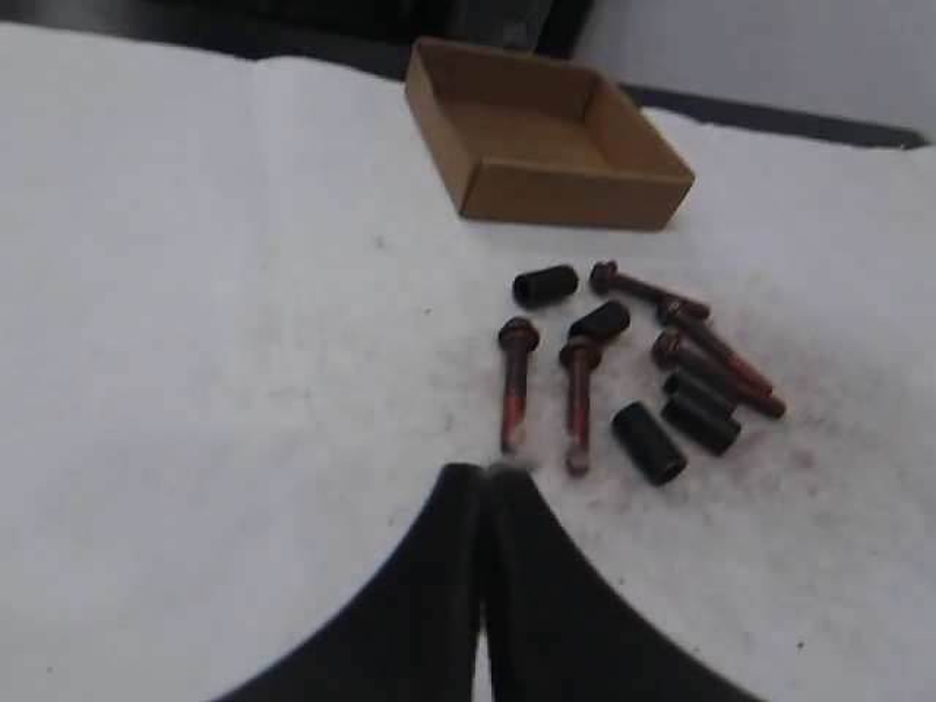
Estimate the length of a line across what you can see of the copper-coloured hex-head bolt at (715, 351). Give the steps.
True size: about 6.7 cm
Endpoints: (663, 305), (753, 385)
Size in the image = sqrt((753 - 663)^2 + (385 - 305)^2) = 120 px
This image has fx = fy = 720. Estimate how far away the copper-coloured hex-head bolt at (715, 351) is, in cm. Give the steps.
Depth = focal length * true size / size in the image = 720 * 6.7 / 120 = 40.2 cm
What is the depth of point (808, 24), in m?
0.937
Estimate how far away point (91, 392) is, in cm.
28.1
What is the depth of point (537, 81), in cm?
55.3
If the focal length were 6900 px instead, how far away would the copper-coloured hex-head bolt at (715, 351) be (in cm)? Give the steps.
Depth = focal length * true size / size in the image = 6900 * 6.7 / 120 = 385.2 cm
